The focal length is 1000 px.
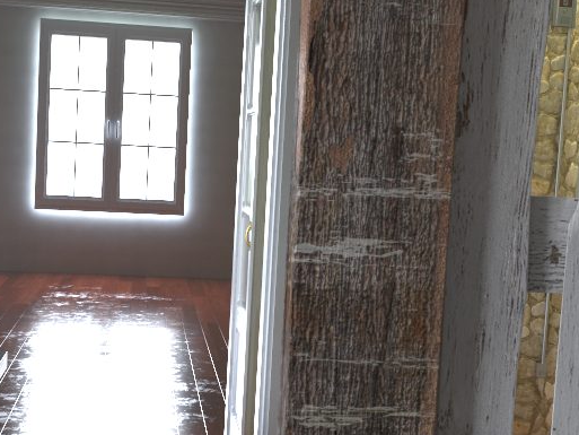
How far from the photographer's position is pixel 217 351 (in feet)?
23.0

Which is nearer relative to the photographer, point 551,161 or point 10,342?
point 551,161

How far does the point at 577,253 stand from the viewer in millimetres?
1227

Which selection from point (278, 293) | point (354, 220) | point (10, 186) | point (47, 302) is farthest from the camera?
point (10, 186)

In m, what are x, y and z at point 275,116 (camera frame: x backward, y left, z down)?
(-3.43, 0.05, -0.34)

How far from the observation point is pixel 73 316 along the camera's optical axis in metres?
8.09

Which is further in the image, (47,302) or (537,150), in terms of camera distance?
(47,302)

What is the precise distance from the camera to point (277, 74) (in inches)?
134

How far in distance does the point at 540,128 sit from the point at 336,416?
396cm

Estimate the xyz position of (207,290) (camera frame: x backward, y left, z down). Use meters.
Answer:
(-9.99, 0.83, 0.74)

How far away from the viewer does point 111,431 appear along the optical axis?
4946mm

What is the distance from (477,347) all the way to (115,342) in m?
6.15

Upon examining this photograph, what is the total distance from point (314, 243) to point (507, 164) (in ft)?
0.85

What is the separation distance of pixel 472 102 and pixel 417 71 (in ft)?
0.31

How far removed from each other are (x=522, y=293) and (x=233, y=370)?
3446 mm

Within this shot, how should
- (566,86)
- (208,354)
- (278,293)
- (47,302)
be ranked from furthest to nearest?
1. (47,302)
2. (208,354)
3. (566,86)
4. (278,293)

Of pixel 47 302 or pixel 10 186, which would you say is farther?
pixel 10 186

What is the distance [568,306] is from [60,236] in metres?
9.87

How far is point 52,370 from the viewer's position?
244 inches

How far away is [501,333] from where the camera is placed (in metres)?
1.22

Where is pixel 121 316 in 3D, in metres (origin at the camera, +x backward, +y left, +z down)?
(-8.22, 1.39, 0.82)

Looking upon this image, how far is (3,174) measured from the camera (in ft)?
34.7

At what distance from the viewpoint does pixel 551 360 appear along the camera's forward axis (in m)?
4.97
